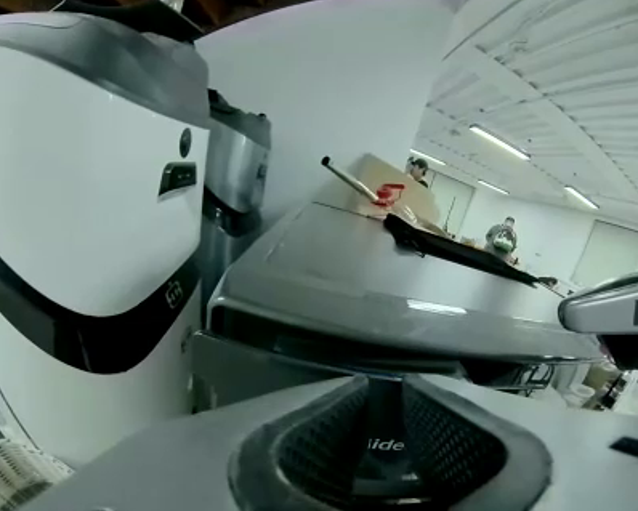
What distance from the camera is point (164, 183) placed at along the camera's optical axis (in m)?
0.383

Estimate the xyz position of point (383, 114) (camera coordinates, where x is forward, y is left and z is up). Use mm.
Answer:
(1344, -365, 885)

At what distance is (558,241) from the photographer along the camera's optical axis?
11.560 feet

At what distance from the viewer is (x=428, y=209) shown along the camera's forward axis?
1422 millimetres

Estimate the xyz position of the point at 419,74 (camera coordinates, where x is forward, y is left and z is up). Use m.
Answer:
(1.251, -0.577, 1.183)

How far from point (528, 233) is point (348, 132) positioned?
5.297 metres

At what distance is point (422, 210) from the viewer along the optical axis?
1.397 m

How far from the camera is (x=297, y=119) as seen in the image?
1332mm

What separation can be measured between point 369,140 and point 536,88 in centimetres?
208.3

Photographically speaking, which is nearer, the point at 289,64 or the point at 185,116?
the point at 185,116

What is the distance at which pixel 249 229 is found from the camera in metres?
1.109

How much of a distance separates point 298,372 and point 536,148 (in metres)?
4.453

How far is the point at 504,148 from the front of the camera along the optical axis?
2916 millimetres

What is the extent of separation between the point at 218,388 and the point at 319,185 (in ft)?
4.744

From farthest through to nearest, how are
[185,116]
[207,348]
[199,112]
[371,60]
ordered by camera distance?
[371,60] → [199,112] → [185,116] → [207,348]

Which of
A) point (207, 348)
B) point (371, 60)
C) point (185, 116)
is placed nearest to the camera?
point (207, 348)

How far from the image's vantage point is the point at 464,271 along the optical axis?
33.2cm

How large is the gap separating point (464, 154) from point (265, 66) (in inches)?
173.69

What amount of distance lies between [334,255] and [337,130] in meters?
1.350

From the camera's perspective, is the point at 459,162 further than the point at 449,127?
Yes

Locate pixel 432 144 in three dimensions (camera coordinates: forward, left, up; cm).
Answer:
(415.5, -212.8, 222.6)

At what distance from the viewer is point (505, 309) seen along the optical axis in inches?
8.05

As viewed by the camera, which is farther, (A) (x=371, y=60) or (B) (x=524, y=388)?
(A) (x=371, y=60)
